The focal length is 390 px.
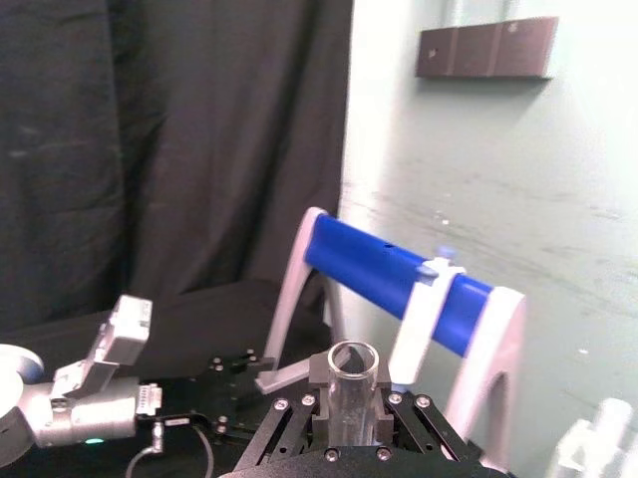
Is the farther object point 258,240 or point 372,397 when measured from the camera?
point 258,240

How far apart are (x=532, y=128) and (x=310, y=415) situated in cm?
70.5

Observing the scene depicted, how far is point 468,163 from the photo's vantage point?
79.1 centimetres

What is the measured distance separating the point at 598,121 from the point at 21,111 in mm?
901

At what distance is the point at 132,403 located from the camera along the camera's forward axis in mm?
377

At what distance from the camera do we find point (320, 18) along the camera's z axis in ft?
2.642

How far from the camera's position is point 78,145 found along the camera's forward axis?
26.69 inches

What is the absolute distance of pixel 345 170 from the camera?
1.110m

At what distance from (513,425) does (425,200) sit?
519mm

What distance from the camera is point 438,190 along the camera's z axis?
86.4cm

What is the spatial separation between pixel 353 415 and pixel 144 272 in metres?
0.810

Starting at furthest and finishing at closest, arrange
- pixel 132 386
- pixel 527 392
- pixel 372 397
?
pixel 527 392 → pixel 132 386 → pixel 372 397

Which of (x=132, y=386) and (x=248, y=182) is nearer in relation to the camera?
(x=132, y=386)

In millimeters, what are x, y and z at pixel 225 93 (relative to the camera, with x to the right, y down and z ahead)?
(-182, -288, 768)

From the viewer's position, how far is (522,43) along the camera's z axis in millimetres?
633

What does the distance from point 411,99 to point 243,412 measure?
71.7 cm

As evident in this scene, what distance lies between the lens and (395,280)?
424mm

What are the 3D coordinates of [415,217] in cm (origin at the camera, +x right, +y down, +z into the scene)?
(23.0, -5.3, 93.4)

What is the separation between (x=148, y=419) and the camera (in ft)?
1.250

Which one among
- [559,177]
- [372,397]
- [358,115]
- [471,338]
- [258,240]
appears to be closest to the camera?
[372,397]

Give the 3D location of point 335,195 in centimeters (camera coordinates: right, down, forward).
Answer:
(4.2, -10.7, 95.3)

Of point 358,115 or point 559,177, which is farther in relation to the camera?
point 358,115

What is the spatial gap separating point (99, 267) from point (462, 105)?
787 mm
